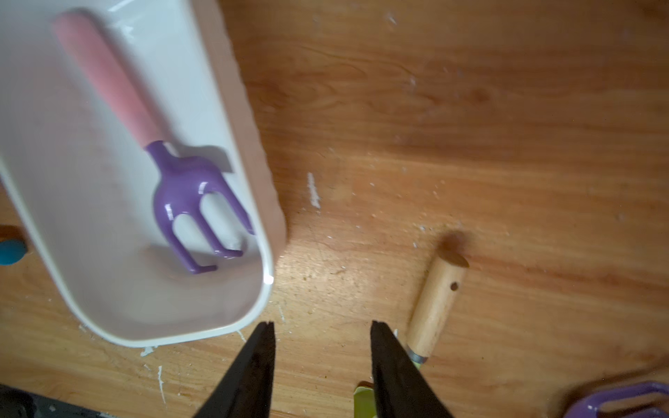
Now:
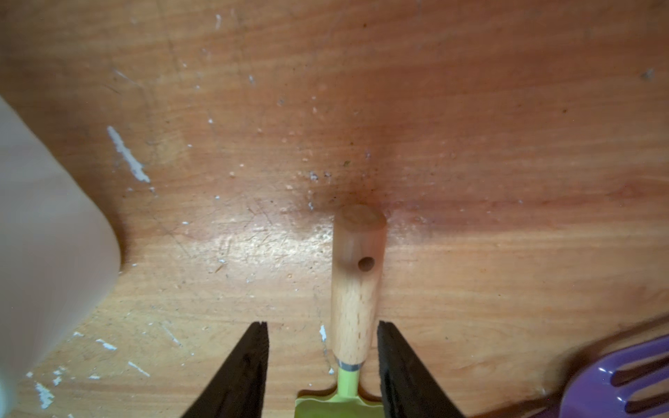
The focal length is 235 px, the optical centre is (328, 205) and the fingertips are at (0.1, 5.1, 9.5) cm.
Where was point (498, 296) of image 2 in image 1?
[523, 333]
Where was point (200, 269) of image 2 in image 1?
[326, 269]
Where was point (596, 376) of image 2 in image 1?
[585, 409]
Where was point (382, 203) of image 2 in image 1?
[459, 253]
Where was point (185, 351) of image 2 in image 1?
[286, 328]
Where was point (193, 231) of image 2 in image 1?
[332, 244]
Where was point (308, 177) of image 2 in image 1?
[419, 227]
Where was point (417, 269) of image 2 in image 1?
[472, 301]
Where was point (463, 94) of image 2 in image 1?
[520, 204]
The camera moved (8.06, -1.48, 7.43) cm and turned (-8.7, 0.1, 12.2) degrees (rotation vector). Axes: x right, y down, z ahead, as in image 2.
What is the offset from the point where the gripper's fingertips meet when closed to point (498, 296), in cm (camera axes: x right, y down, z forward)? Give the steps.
Match in image 1: (523, 333)
Lens distortion: small, but non-square pixels can throw off triangulation
Depth ≈ 12.8 cm
Right of the camera ≈ 9.3 cm
Down from the camera ≈ 4.7 cm
From the fingertips = (right, down, depth) - fingertips = (9.3, 4.7, 12.8) - (0.1, 5.1, 9.5) = (9.2, -0.4, 3.3) cm
If I closed now, would that point be between the fingertips? no
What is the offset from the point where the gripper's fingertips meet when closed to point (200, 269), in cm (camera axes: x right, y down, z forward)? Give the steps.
Match in image 1: (326, 269)
Lens distortion: small
Without the rotation = (326, 269) rotated by (8.7, -0.1, -12.2) degrees = (335, 231)
Shift in x = 335 - 200 = 135 px
Pixels from centre = 335 - 328 = 7 px
Depth = (focal length × move right - pixels from centre × move ahead) / shift = (235 × 8.06 - 7 × 7.43) / 135 = (1894.1 - 52.01) / 135 = 1842.09 / 135 = 13.6 cm
Right of the camera ≈ -7.4 cm
Down from the camera ≈ 3.4 cm
From the fingertips = (right, down, depth) - fingertips = (-7.4, 3.4, 13.6) - (0.1, 5.1, 9.5) = (-7.5, -1.7, 4.1) cm
If I closed now, would that point be between the fingertips? no
